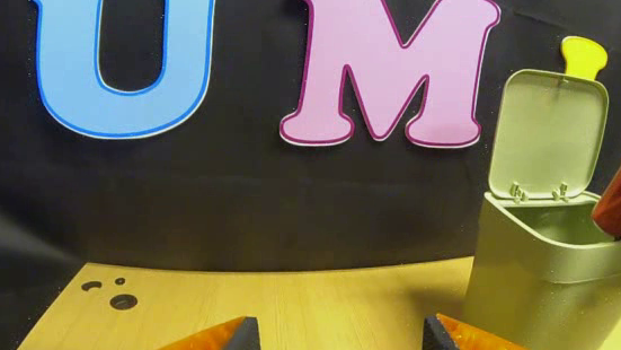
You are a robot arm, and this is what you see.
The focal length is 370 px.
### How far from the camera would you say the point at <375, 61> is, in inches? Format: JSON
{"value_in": 19.6}

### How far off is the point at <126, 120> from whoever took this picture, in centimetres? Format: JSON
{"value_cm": 47.7}

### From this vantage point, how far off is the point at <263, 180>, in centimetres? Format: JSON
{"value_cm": 56.7}

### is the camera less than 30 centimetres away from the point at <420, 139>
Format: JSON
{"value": false}

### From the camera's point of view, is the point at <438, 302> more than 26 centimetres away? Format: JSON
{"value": true}

